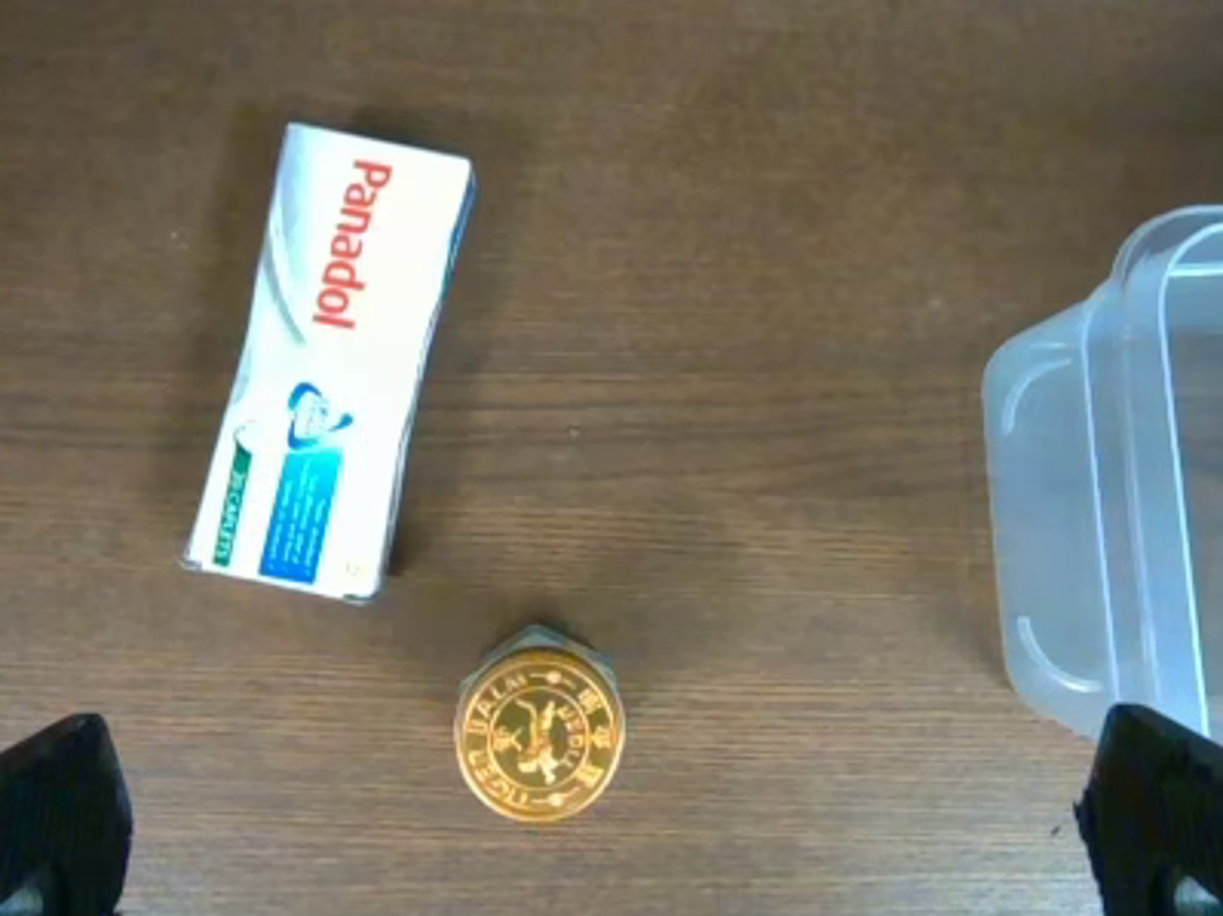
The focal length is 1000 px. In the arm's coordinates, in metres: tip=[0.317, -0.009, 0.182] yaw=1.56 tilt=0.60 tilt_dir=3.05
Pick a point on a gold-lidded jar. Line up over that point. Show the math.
Gold-lidded jar: at (541, 733)
Spot straight below the gripper: (575, 626)
Offset right in the image ≈ -0.008 m
Offset up in the image ≈ -0.021 m
Image right, in the arm's axes = (cos(yaw), sin(yaw)) = (cos(1.56), sin(1.56)) = (0.011, 1.000)
Image up, in the arm's axes = (-sin(yaw), cos(yaw)) = (-1.000, 0.011)
Move = offset right × image right + offset up × image up = -0.008 × (0.011, 1.000) + (-0.021) × (-1.000, 0.011) = (0.021, -0.008) m
Goal = tip + move = (0.317, -0.009) + (0.021, -0.008) = (0.338, -0.017) m
Distance to move = √(0.021² + (-0.008)²) = 0.022 m
Lined up before the move (within 0.02 m)? 0.022 ≥ 0.02, so no
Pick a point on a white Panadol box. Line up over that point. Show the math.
White Panadol box: at (329, 359)
Spot straight below the gripper: (575, 626)
Offset right in the image ≈ -0.065 m
Offset up in the image ≈ 0.069 m
Image right, in the arm's axes = (cos(yaw), sin(yaw)) = (cos(1.56), sin(1.56)) = (0.011, 1.000)
Image up, in the arm's axes = (-sin(yaw), cos(yaw)) = (-1.000, 0.011)
Move = offset right × image right + offset up × image up = -0.065 × (0.011, 1.000) + 0.069 × (-1.000, 0.011) = (-0.070, -0.064) m
Goal = tip + move = (0.317, -0.009) + (-0.070, -0.064) = (0.247, -0.073) m
Distance to move = √((-0.070)² + (-0.064)²) = 0.095 m
Lined up before the move (within 0.02 m)? 0.095 ≥ 0.02, so no
